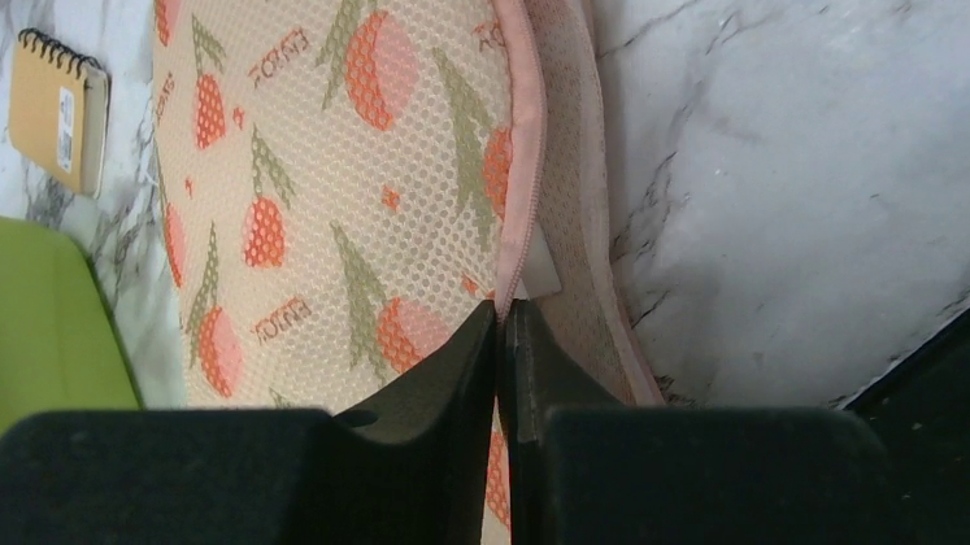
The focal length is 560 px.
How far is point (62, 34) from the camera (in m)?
0.358
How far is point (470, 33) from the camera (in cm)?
13.8
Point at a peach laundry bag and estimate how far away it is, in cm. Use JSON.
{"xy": [379, 107], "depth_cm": 15.0}
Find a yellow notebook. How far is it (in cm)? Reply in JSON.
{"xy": [59, 78], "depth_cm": 33.8}
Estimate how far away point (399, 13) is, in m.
0.144
